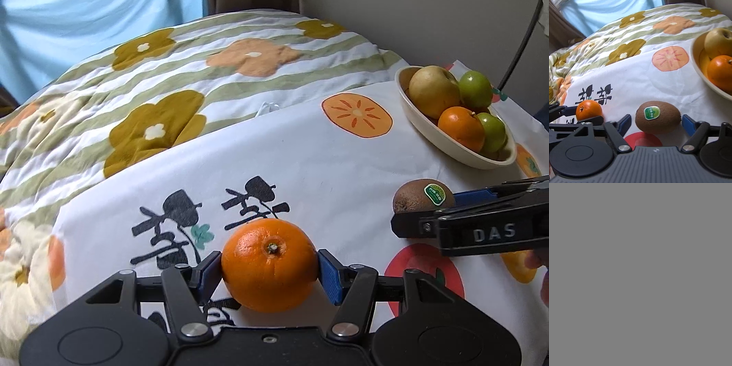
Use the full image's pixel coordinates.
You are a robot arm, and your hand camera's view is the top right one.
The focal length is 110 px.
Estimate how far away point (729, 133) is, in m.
0.072
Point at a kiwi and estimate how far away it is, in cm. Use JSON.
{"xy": [657, 119], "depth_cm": 12.0}
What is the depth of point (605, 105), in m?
0.210
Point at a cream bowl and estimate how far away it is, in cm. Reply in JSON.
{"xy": [727, 95], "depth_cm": 12.7}
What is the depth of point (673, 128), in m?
0.126
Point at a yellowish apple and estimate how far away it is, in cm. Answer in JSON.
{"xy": [720, 41], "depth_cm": 15.0}
